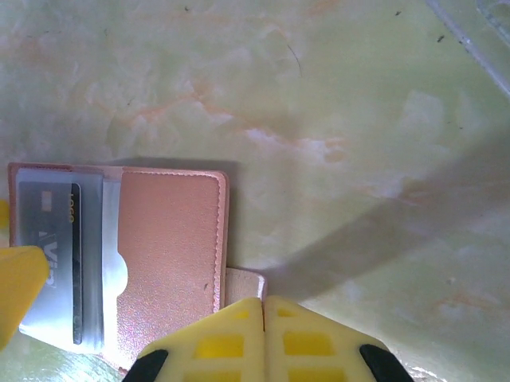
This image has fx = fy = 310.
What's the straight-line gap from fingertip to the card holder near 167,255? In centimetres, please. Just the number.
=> 6.2
